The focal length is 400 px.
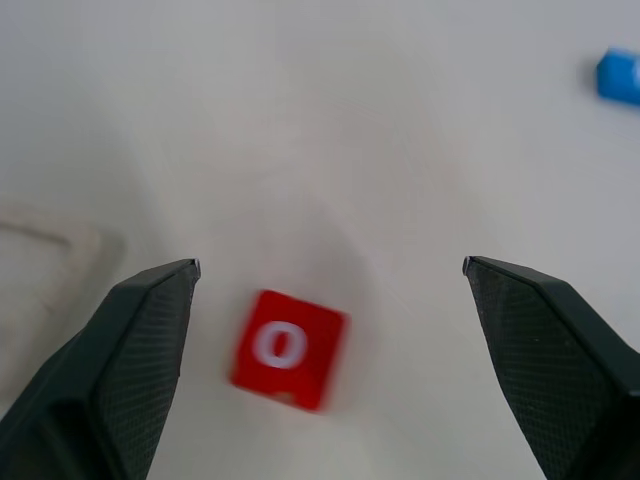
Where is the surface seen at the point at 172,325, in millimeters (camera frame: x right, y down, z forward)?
(-30, 18, 83)

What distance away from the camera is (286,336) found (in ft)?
0.405

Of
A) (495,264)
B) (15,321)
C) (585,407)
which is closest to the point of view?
(585,407)

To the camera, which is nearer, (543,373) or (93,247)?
(543,373)

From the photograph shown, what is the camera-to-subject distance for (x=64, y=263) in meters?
0.142

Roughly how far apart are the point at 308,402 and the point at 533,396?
0.215 feet

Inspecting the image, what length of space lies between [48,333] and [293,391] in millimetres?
86

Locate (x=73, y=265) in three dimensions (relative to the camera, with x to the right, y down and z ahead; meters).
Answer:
(-0.088, 0.009, 0.142)

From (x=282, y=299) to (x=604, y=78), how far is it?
20.0cm

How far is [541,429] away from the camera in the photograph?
2.77 inches

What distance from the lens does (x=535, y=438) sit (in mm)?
73

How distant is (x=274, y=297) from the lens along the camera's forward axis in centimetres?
13.0

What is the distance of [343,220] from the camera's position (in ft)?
0.510

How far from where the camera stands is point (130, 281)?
3.11 inches

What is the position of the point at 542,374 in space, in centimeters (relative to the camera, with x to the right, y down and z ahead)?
(4.1, 2.4, 7.0)

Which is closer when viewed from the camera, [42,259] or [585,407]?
[585,407]

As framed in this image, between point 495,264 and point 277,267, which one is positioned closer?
point 495,264

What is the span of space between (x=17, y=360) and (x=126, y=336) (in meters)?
0.094

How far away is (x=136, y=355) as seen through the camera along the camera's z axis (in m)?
0.066

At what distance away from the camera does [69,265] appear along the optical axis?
142 millimetres

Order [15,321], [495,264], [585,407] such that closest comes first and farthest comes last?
[585,407], [495,264], [15,321]
